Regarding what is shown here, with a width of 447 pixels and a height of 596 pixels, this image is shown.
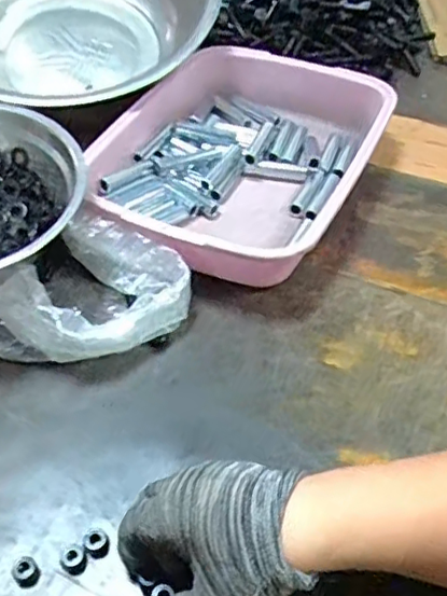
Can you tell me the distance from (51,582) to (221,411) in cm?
17.5

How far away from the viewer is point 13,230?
55.5 centimetres

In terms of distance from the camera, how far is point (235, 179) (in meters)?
0.68

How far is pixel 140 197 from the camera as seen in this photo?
640 millimetres

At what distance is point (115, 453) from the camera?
1.542 feet

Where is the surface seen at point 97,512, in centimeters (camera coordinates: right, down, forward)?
(-8.6, 14.7, 43.4)

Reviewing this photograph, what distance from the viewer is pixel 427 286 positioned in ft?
1.95

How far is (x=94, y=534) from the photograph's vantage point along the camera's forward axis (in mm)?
419

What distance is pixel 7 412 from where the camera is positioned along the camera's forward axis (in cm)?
48.9

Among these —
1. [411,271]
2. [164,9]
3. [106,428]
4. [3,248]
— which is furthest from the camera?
[164,9]

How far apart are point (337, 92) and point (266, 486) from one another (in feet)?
1.74

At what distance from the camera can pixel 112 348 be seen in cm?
50.6

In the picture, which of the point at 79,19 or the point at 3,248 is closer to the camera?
the point at 3,248

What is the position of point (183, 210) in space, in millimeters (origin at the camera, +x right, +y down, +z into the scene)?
(-39, -85, 636)

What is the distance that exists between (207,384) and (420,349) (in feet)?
0.58

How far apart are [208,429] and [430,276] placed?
0.841 feet

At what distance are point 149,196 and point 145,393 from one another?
0.22 metres

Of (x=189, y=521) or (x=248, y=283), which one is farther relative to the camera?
(x=248, y=283)

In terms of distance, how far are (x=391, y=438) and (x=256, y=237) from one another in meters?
0.24

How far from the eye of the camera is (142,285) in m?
0.55

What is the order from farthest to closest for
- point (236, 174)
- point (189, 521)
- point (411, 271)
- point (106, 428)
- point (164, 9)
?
point (164, 9)
point (236, 174)
point (411, 271)
point (106, 428)
point (189, 521)

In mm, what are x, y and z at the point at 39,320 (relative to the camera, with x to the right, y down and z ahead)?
(-141, 17, 486)

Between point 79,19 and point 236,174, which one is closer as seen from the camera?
point 236,174
